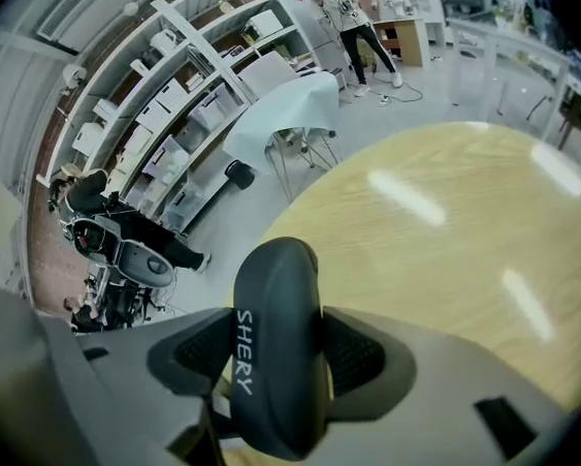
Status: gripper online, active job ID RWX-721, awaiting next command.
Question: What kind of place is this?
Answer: It looks like a workshop or lab with a pale floor, storage shelves and people in the background.

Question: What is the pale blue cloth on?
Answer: A small table with thin metal legs

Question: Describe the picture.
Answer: A tilted wide-angle view shows a dark gripper labelled SHERY over a rounded wood-toned table, with storage shelves, a cloth-covered table and people in the background.

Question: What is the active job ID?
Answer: The active job ID is RWX-721.

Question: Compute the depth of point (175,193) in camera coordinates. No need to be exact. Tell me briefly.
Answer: It's roughly 1.5 m from the lens.

